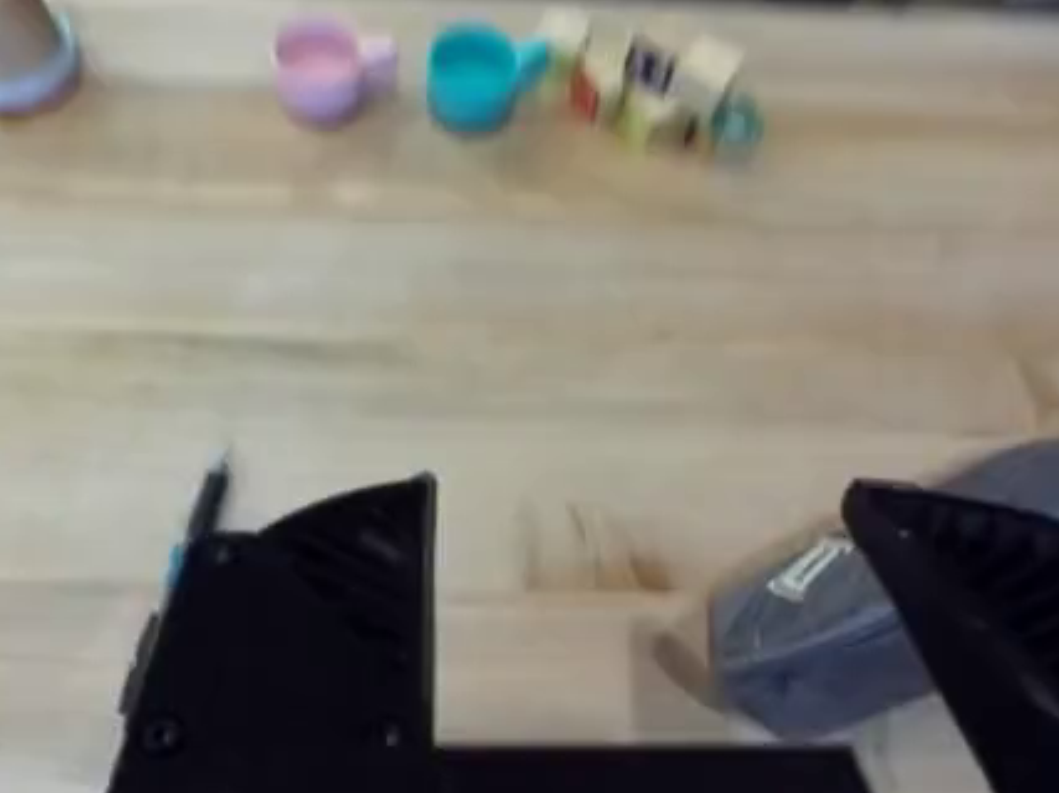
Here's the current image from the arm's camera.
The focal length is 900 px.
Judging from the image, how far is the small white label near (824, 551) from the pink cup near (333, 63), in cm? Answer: 38.3 centimetres
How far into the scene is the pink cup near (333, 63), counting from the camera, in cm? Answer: 53.6 centimetres
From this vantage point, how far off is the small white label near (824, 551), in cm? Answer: 39.7 centimetres
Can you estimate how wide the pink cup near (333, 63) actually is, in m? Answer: 0.071 metres
